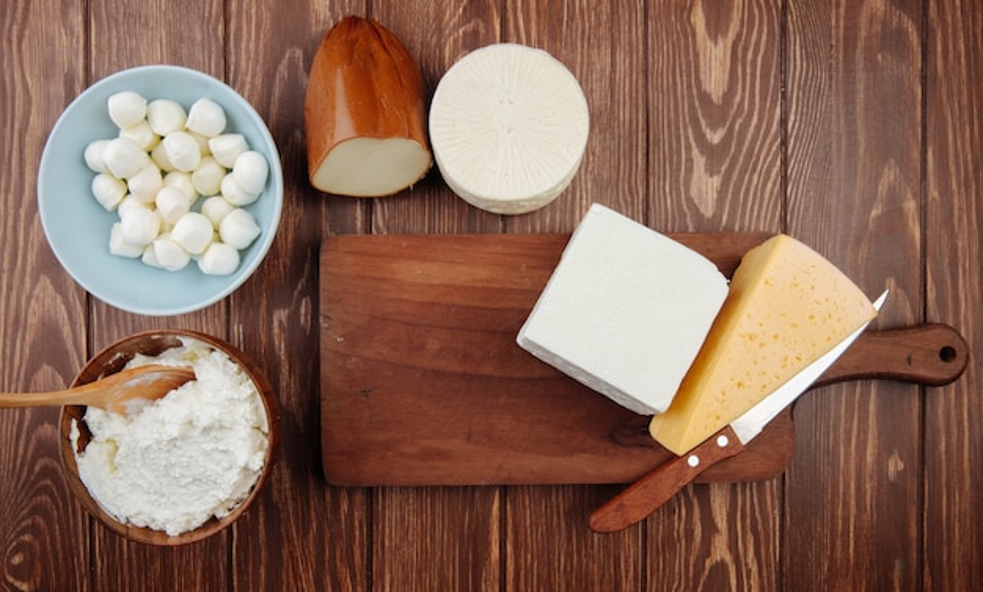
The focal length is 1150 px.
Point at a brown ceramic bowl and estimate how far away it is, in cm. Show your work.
Location: (116, 365)
Edge pixels: (142, 542), (173, 330)
Span in pixels = √((173 − 142)² + (542 − 330)²) = 214 px
Real span ≈ 12.4 cm
Depth = focal length × real span / span in pixels = 1150 × 12.4 / 214 = 66.6 cm
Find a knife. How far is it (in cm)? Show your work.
Location: (712, 448)
Edge pixels: (592, 529), (884, 297)
Span in pixels = √((884 − 592)² + (529 − 297)²) = 373 px
Real span ≈ 22.3 cm
Depth = focal length × real span / span in pixels = 1150 × 22.3 / 373 = 68.8 cm
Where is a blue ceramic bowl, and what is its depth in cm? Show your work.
Location: (95, 223)
Edge pixels: (126, 308), (160, 66)
Span in pixels = √((160 − 126)² + (308 − 66)²) = 244 px
Real span ≈ 14.6 cm
Depth = focal length × real span / span in pixels = 1150 × 14.6 / 244 = 68.8 cm
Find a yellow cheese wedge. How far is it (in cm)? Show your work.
Location: (762, 338)
Edge pixels: (663, 445), (831, 264)
Span in pixels = √((831 − 663)² + (445 − 264)²) = 247 px
Real span ≈ 14.2 cm
Depth = focal length × real span / span in pixels = 1150 × 14.2 / 247 = 66.1 cm
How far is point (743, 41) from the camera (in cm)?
73.7
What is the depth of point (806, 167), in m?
0.74
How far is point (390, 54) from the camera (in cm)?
68.4
